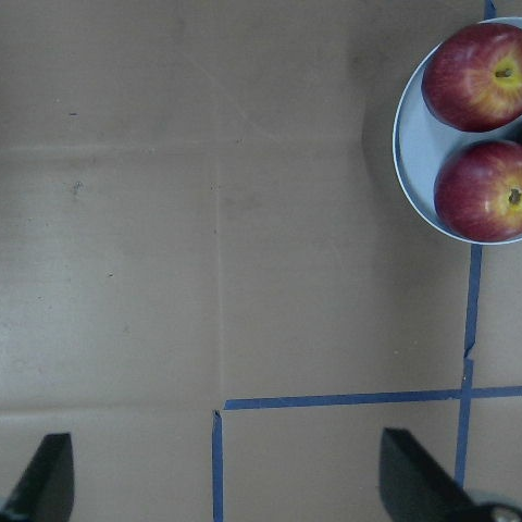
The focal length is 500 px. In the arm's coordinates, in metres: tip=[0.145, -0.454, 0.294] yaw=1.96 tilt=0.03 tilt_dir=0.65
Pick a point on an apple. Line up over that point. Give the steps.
Apple: pixel (477, 76)
Going straight down, the gripper lands at: (198, 287)
Offset right in the picture ≈ 0.199 m
Offset up in the picture ≈ 0.162 m
Picture right, in the arm's axes = (cos(yaw), sin(yaw)) = (cos(1.96), sin(1.96)) = (-0.379, 0.925)
Picture up, in the arm's axes = (-sin(yaw), cos(yaw)) = (-0.925, -0.379)
Move = offset right × picture right + offset up × picture up = 0.199 × (-0.379, 0.925) + 0.162 × (-0.925, -0.379) = (-0.225, 0.123) m
Target = tip + move = (0.145, -0.454) + (-0.225, 0.123) = (-0.080, -0.331) m
Distance to move = √((-0.225)² + 0.123²) = 0.256 m
Lined up to begin with (within 0.02 m)? 0.256 ≥ 0.02, so no
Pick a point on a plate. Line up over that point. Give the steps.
Plate: pixel (421, 140)
Going straight down, the gripper lands at: (198, 287)
Offset right in the picture ≈ 0.190 m
Offset up in the picture ≈ 0.124 m
Picture right, in the arm's axes = (cos(yaw), sin(yaw)) = (cos(1.96), sin(1.96)) = (-0.379, 0.925)
Picture up, in the arm's axes = (-sin(yaw), cos(yaw)) = (-0.925, -0.379)
Move = offset right × picture right + offset up × picture up = 0.190 × (-0.379, 0.925) + 0.124 × (-0.925, -0.379) = (-0.187, 0.129) m
Target = tip + move = (0.145, -0.454) + (-0.187, 0.129) = (-0.042, -0.325) m
Distance to move = √((-0.187)² + 0.129²) = 0.227 m
Lined up to begin with (within 0.02 m)? 0.227 ≥ 0.02, so no
